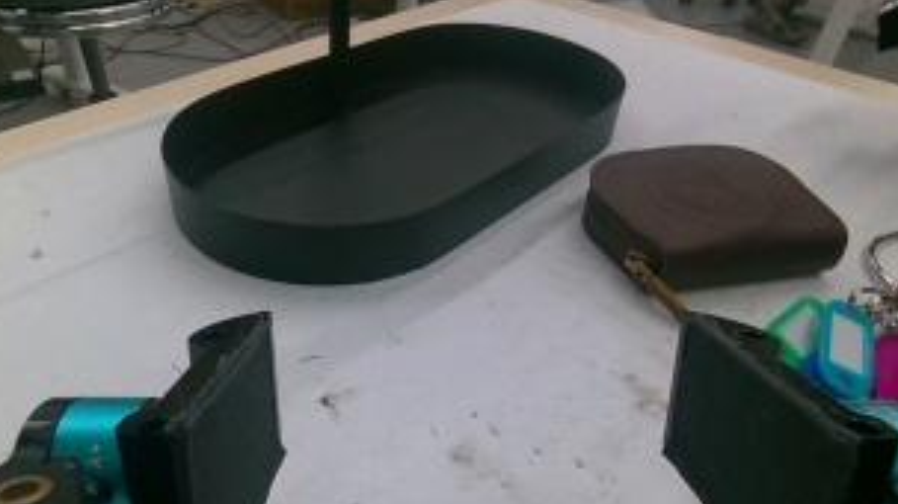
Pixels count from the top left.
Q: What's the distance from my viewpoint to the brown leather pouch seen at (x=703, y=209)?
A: About 28.8 cm from the camera.
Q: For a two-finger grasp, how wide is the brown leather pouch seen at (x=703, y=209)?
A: About 11.1 cm, judging by the image.
